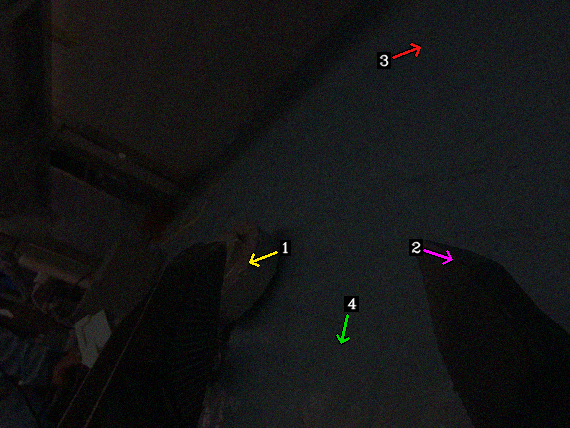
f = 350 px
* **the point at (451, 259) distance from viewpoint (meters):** 0.09
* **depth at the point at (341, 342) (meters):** 0.20
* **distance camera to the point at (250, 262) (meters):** 0.29
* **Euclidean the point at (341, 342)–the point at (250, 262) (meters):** 0.11
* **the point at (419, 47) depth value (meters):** 0.28
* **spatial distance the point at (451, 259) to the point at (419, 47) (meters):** 0.25
